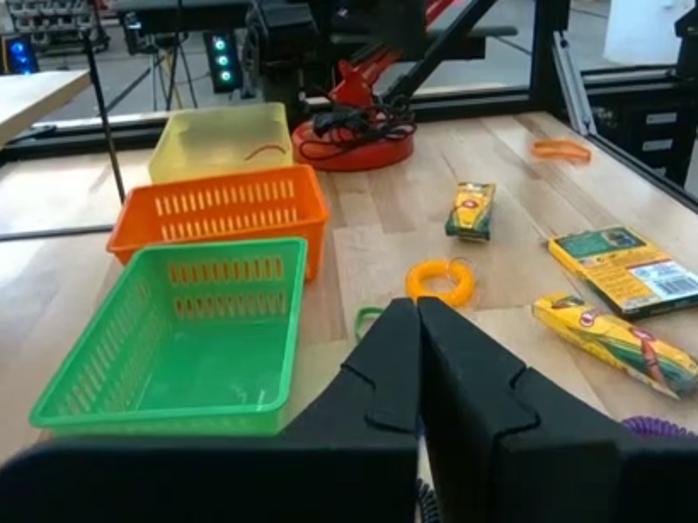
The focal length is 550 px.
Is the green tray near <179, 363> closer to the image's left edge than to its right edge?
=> yes
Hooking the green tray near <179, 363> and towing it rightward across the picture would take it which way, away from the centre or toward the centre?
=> toward the centre
